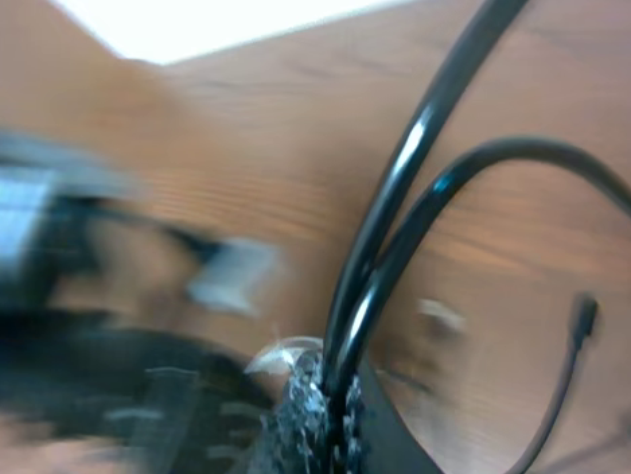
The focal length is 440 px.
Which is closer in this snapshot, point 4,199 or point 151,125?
point 4,199

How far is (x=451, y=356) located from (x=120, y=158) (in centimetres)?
66.3

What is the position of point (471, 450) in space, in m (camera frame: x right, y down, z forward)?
(0.101, 0.138, 0.280)

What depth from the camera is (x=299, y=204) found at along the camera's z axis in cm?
46.5

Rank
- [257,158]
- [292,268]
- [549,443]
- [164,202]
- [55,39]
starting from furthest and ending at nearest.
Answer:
[55,39]
[164,202]
[257,158]
[292,268]
[549,443]

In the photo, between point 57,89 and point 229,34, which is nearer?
point 229,34

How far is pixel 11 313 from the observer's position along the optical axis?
0.171 meters

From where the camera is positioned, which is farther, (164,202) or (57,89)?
(57,89)

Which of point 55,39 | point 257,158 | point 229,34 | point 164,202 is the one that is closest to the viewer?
point 257,158

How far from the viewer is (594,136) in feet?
1.057

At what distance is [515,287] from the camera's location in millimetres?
308

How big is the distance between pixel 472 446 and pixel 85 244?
0.845 ft

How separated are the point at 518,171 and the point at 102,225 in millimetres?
301

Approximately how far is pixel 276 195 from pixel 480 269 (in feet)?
0.805

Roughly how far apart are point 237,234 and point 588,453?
374 millimetres

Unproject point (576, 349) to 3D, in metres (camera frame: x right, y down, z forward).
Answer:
(0.165, 0.071, 0.272)

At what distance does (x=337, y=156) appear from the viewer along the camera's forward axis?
464mm

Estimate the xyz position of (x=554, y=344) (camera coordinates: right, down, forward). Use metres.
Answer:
(0.155, 0.069, 0.279)

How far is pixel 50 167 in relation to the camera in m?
0.172

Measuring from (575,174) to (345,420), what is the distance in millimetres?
324

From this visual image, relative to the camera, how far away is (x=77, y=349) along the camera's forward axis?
18.9 centimetres

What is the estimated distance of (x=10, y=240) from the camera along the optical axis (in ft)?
0.520

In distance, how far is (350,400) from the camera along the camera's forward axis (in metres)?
0.071
